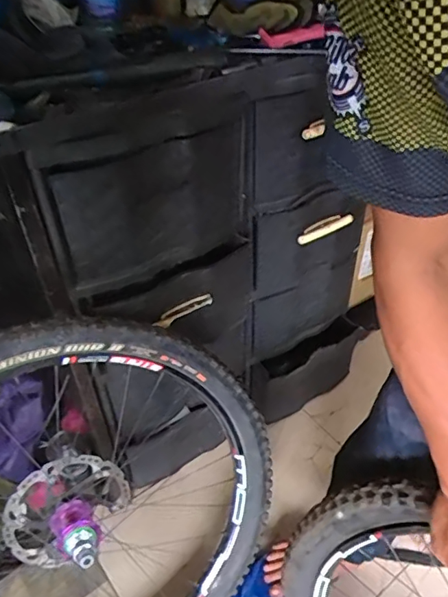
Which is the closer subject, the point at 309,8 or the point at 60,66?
the point at 60,66

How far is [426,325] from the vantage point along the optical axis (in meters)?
0.41

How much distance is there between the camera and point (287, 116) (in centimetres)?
83.0

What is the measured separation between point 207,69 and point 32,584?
1015 mm

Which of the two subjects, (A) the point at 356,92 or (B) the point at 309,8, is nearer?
(A) the point at 356,92

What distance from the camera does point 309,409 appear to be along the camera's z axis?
1.32 meters

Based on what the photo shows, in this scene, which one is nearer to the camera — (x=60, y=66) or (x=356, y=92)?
(x=356, y=92)

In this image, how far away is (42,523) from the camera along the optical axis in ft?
2.62

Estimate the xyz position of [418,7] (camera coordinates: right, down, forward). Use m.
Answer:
(0.082, -0.123, 0.212)

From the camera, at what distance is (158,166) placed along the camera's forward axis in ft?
2.35

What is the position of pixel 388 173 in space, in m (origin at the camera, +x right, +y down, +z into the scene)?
(0.110, -0.083, 0.332)

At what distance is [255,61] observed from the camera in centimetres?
72.9

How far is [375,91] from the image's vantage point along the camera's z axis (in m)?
0.29

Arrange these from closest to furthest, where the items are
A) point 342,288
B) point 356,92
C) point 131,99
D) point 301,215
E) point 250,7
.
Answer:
point 356,92 → point 131,99 → point 250,7 → point 301,215 → point 342,288

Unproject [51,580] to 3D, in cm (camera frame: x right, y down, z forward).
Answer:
(-35.2, 57.7, 102.4)

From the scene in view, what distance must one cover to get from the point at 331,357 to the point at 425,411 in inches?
34.15

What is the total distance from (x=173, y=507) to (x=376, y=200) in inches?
27.49

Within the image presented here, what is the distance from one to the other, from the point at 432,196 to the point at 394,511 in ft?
1.27

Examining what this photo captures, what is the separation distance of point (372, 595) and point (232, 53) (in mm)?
1022

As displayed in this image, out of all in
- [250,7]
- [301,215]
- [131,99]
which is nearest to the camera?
[131,99]

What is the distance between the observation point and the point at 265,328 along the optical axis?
1.12 meters

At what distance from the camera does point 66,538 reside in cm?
75.8

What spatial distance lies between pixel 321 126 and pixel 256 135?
12.4 cm
